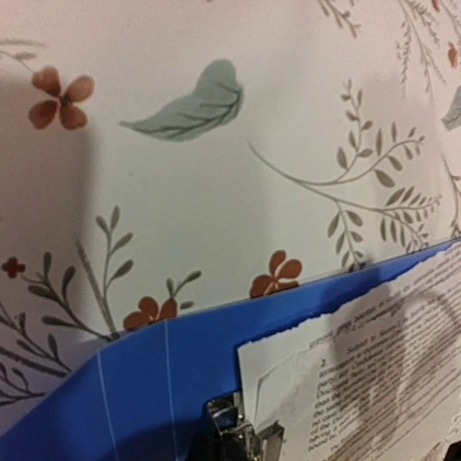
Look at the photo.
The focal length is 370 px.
### In a left-to-right mirrored copy of this picture, which half holds the part of the blue cover near [95, 456]: left or right?
right

### Where, right or left, would the blue cover near [95, 456] be in a top-bottom flipped copy of the picture?
left

